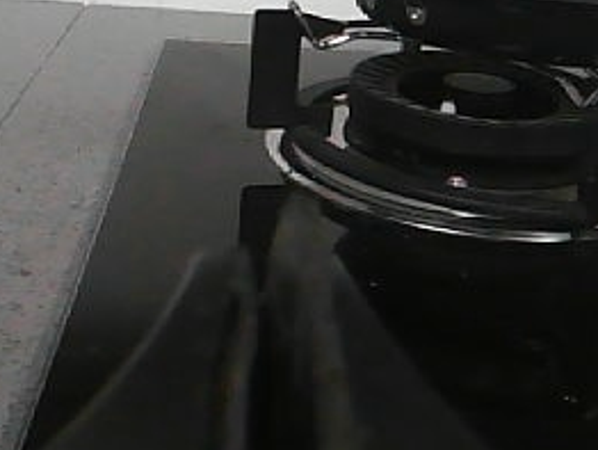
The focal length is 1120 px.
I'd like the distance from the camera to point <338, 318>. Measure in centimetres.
10.6

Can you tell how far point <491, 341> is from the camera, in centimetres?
34.6

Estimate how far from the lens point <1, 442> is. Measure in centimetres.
28.8

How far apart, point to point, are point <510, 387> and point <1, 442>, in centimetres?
13.8

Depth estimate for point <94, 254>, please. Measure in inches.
15.0

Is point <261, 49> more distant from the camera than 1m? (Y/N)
N

